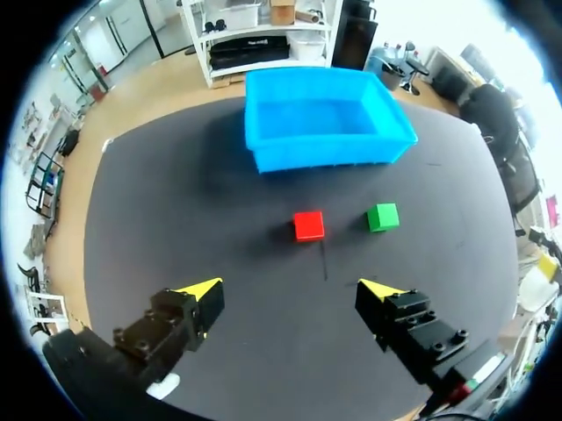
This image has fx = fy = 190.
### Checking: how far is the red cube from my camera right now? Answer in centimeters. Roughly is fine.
20

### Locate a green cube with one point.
(x=382, y=217)

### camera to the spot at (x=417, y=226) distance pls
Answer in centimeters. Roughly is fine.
23

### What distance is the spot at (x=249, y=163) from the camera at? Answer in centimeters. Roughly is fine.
26

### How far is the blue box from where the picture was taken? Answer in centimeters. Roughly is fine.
23

